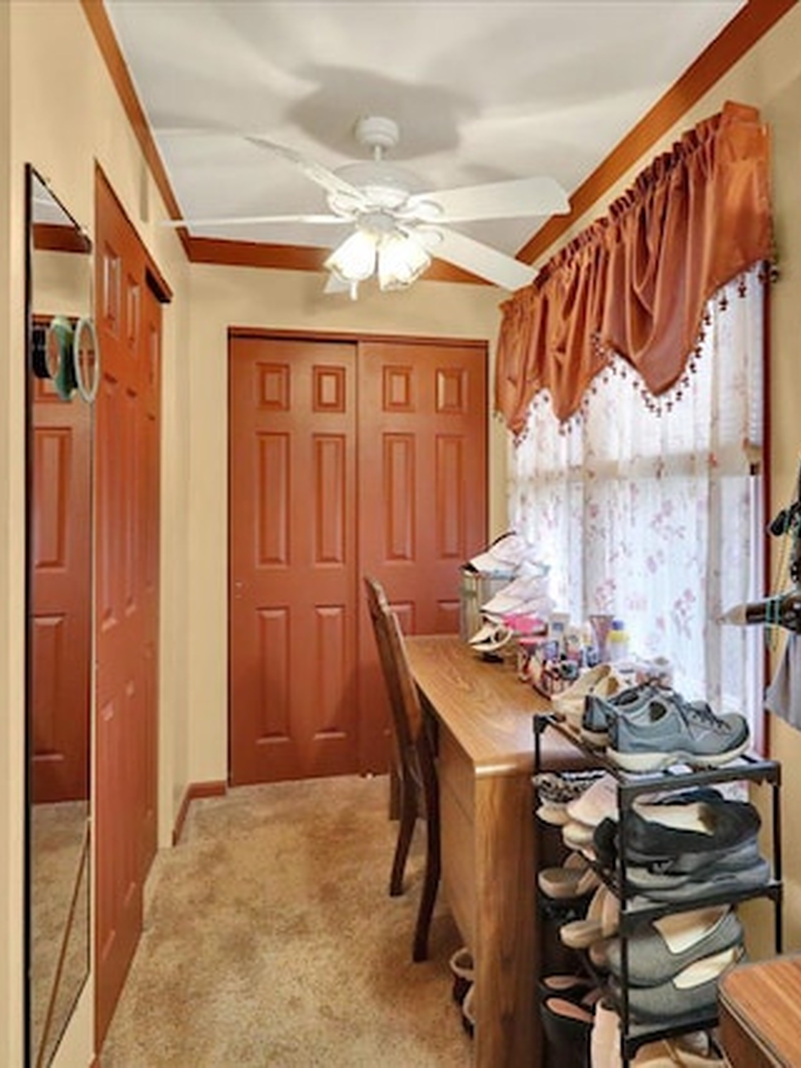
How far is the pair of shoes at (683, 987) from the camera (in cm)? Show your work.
Edges: (626, 1004), (743, 955)
Physical span across the line of sight ≈ 23.9 cm
Span in pixels = √((743 - 626)² + (1004 - 955)²) = 127 px
Focal length ≈ 810 px
Depth = focal length · physical span / span in pixels = 810 · 23.9 / 127 = 152.4 cm
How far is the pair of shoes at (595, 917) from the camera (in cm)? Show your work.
Edges: (615, 894), (566, 946)
Physical span across the line of sight ≈ 14.2 cm
Span in pixels = √((615 - 566)² + (946 - 894)²) = 71 px
Depth = focal length · physical span / span in pixels = 810 · 14.2 / 71 = 162.0 cm
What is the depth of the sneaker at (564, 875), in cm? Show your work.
Edges: (541, 894), (591, 867)
Physical span across the line of sight ≈ 12.6 cm
Span in pixels = √((591 - 541)² + (894 - 867)²) = 57 px
Depth = focal length · physical span / span in pixels = 810 · 12.6 / 57 = 179.1 cm
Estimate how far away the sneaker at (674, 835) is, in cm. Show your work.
Edges: (593, 847), (758, 813)
Physical span across the line of sight ≈ 31.7 cm
Span in pixels = √((758 - 593)² + (847 - 813)²) = 168 px
Depth = focal length · physical span / span in pixels = 810 · 31.7 / 168 = 152.8 cm
